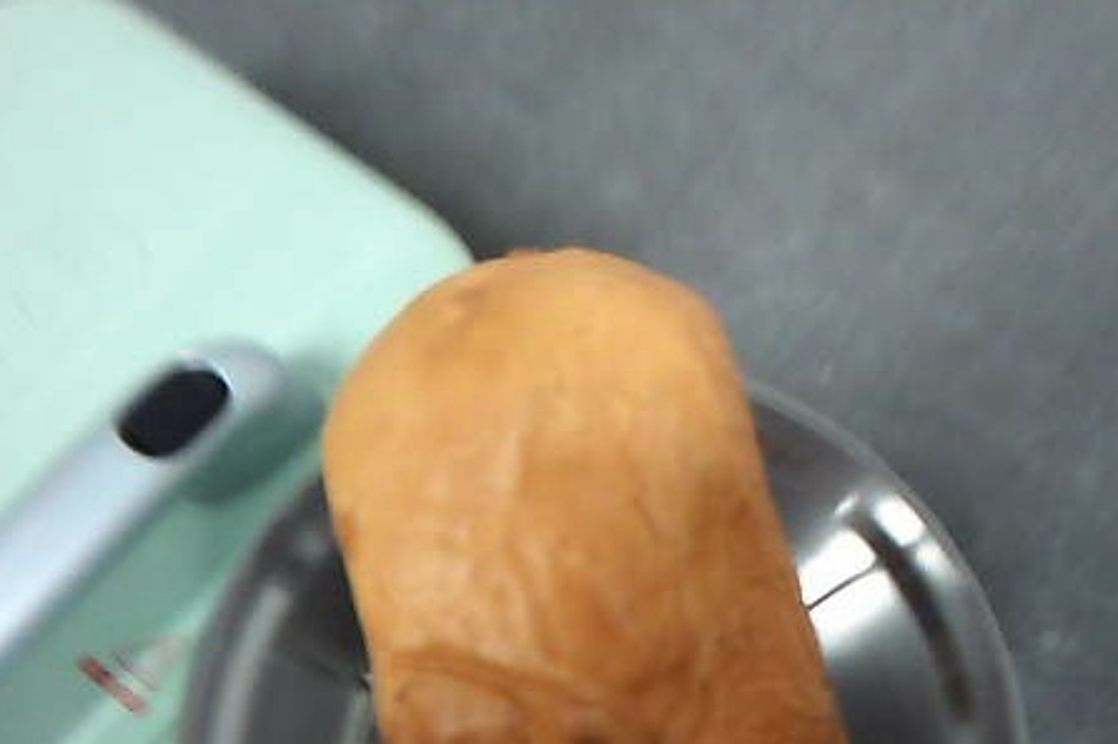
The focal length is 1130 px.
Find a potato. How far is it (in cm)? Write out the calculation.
Pixel: (587, 655)
Edge pixels: (379, 725), (800, 602)
Size in pixels = √((800 − 379)² + (725 − 602)²) = 439 px
Actual size ≈ 4.5 cm
Distance from the camera = focal length × actual size ÷ size in pixels = 1130 × 4.5 ÷ 439 = 11.6 cm
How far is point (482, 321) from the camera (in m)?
0.119
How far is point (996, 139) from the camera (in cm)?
42.8
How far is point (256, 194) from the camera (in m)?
0.291
